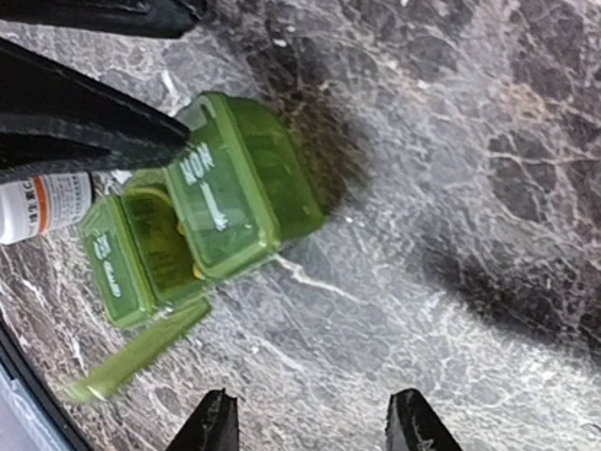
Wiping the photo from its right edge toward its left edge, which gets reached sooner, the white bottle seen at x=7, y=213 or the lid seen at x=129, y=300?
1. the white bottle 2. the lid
2
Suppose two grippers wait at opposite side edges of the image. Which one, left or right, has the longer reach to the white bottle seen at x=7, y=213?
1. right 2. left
1
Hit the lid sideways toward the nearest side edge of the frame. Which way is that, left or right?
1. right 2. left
2
